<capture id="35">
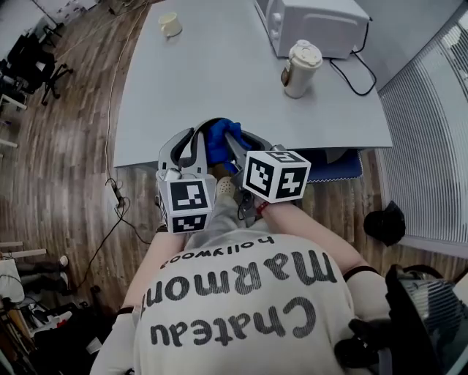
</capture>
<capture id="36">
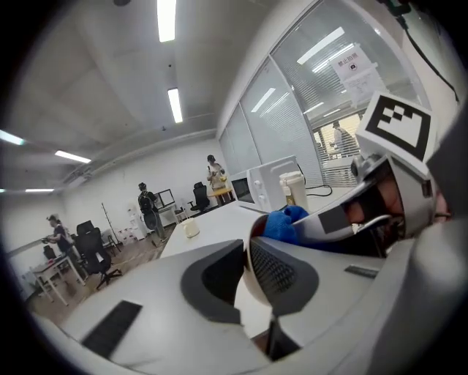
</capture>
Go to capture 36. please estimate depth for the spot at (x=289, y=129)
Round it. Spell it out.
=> one hundred twenty-six centimetres
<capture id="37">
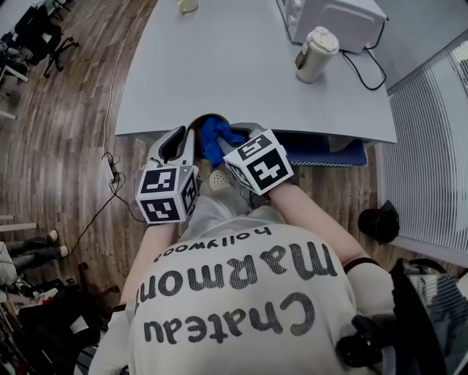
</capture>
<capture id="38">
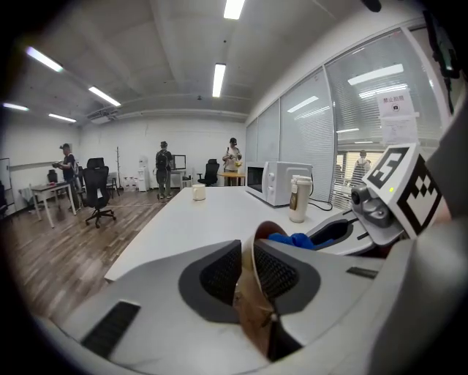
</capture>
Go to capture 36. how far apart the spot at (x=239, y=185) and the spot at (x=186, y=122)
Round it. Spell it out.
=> three hundred forty-six centimetres
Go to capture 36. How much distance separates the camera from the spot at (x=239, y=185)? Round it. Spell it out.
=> seventy-four centimetres
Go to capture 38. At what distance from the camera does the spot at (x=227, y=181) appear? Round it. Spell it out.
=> two hundred seventy-two centimetres
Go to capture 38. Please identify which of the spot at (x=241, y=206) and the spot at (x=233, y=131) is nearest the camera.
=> the spot at (x=241, y=206)
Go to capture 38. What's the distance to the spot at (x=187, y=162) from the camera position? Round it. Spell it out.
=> three hundred thirty-seven centimetres
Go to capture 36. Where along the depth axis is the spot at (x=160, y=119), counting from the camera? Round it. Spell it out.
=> two hundred sixty-four centimetres
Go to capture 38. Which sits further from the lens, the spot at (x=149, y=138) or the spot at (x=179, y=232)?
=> the spot at (x=149, y=138)
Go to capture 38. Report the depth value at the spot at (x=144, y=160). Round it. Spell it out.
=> two hundred ninety-six centimetres
